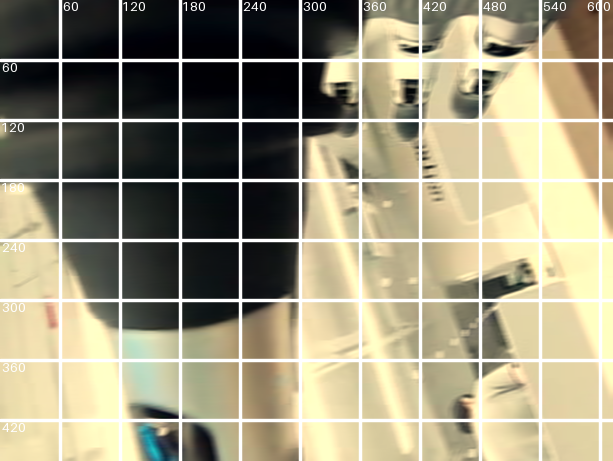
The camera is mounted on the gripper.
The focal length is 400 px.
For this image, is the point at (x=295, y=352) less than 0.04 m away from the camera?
No.
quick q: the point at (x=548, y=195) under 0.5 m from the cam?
Yes.
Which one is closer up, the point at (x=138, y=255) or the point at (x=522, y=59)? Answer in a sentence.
The nearer one is the point at (x=138, y=255).
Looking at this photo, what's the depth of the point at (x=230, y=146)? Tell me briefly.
Maybe 0.052 m.
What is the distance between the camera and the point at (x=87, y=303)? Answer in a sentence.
It's 0.076 m away.
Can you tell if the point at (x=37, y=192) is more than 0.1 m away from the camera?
No.
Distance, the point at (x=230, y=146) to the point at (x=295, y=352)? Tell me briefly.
Estimated: 0.042 m.
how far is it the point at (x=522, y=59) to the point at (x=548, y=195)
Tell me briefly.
About 0.081 m apart.
